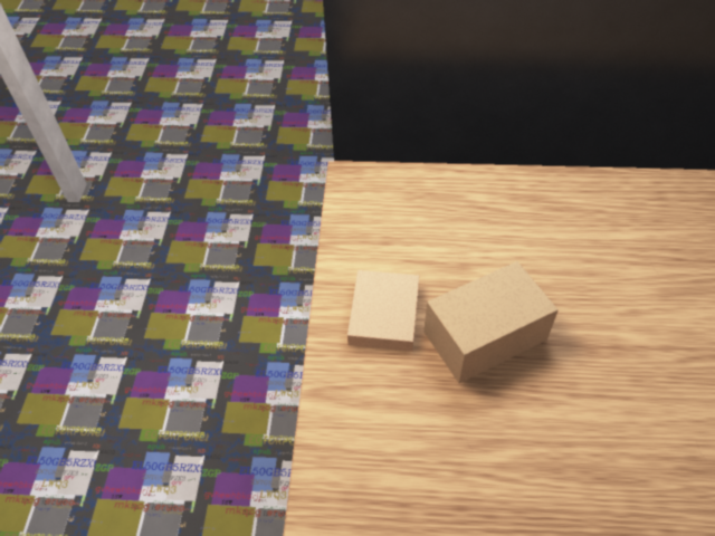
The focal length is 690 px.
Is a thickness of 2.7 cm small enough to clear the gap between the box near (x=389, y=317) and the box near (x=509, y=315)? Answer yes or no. no
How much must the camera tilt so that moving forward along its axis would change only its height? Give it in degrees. 37
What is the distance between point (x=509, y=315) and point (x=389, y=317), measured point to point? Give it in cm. 17.0
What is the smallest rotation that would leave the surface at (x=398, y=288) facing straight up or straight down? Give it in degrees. 0
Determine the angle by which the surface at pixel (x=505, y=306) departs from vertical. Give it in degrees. 90
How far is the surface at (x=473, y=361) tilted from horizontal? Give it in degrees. 90
